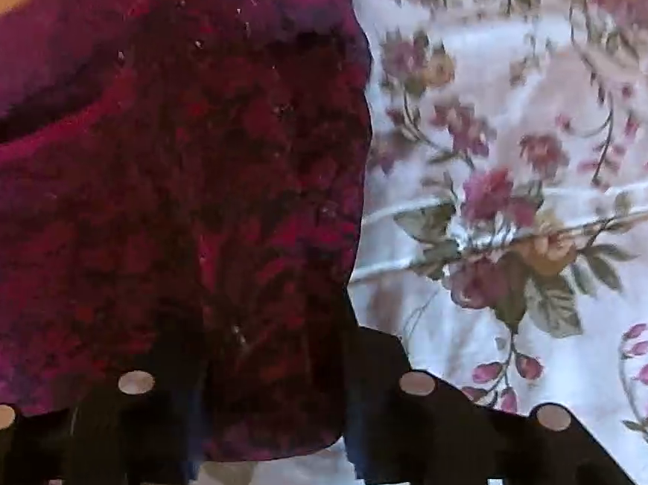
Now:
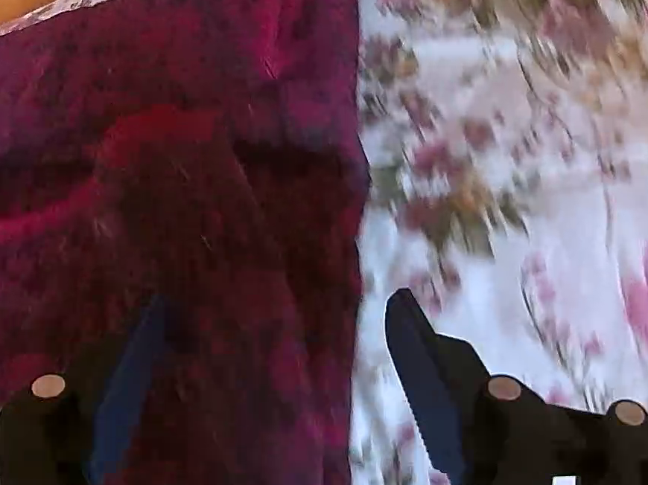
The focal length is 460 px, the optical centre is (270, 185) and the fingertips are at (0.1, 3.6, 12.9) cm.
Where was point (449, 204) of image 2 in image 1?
[519, 261]
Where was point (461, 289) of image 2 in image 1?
[543, 380]
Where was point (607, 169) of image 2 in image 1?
out of view
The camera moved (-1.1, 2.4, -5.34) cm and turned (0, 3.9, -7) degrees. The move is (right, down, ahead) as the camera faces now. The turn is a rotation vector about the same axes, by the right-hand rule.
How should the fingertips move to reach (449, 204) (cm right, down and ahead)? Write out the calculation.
In image 1: (519, 261)
Lens distortion: too large to triangulate
Depth by eye ≈ 18.4 cm
Right of the camera ≈ 7.6 cm
Down from the camera ≈ 0.8 cm
From the fingertips = (right, down, depth) − fingertips = (7.6, 0.8, 18.4) − (0.1, 3.6, 12.9) = (7.5, -2.8, 5.5) cm
Between the fingers? no
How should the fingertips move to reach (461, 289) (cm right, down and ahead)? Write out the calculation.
In image 1: (543, 380)
Lens distortion: too large to triangulate
Depth by eye ≈ 16.2 cm
Right of the camera ≈ 7.3 cm
Down from the camera ≈ 4.0 cm
From the fingertips = (right, down, depth) − fingertips = (7.3, 4.0, 16.2) − (0.1, 3.6, 12.9) = (7.2, 0.4, 3.3) cm
Between the fingers? no
